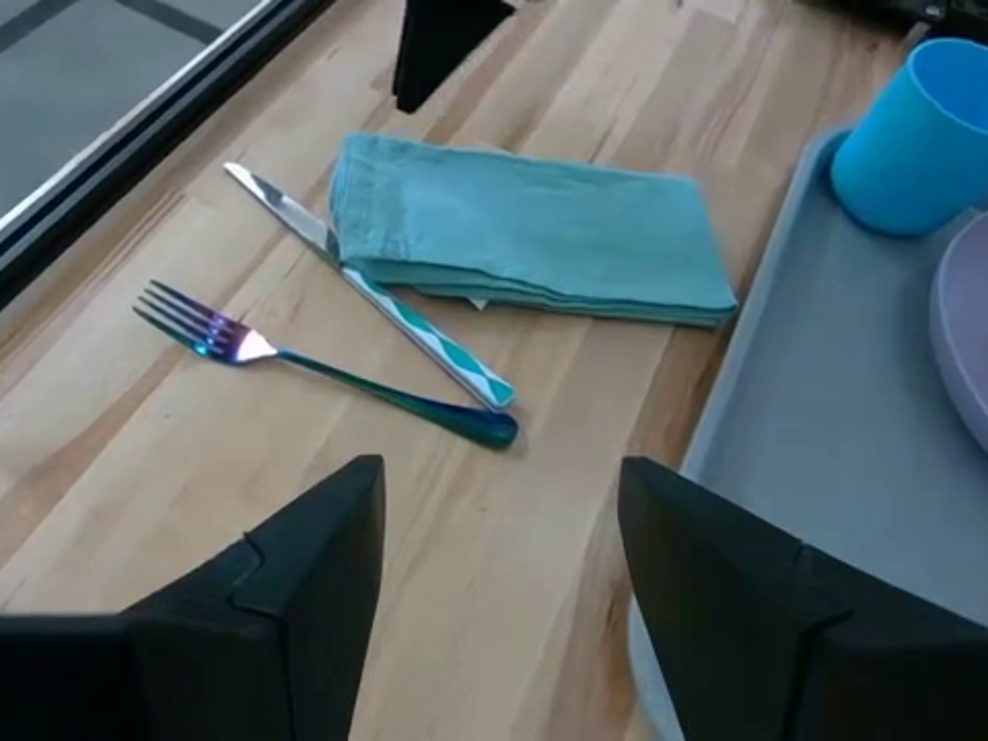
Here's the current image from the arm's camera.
Question: From the camera's viewpoint, would 'go right of the knife located at 484,383' be a good hint for finding the fork located at 206,330?
Answer: no

Question: If I'm facing the camera, should I look to my left or right of the knife located at 484,383 to find the fork located at 206,330?
Answer: right

